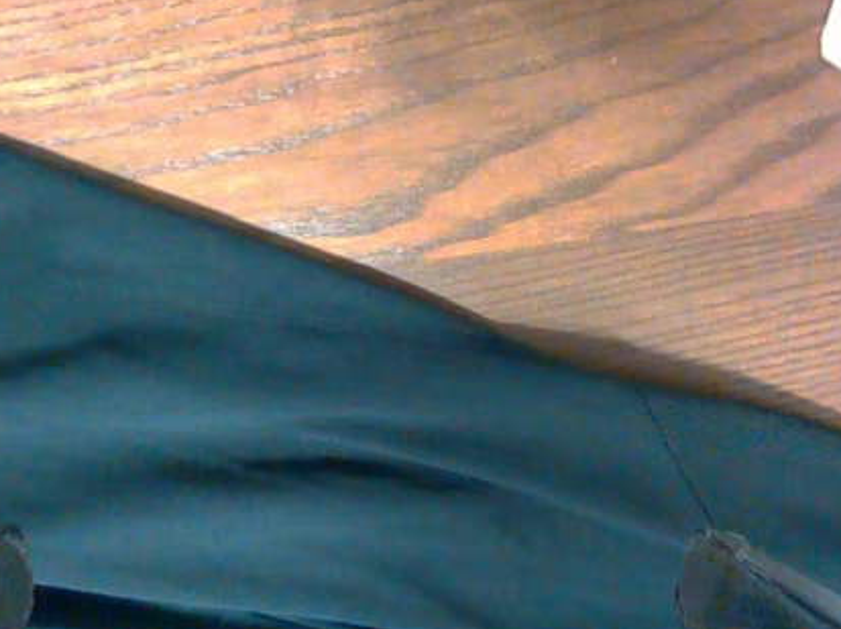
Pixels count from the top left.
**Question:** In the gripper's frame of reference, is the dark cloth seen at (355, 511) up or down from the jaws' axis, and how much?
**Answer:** Move the gripper 102 mm down.

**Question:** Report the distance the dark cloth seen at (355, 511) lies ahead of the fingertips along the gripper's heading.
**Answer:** Estimated 141 mm.

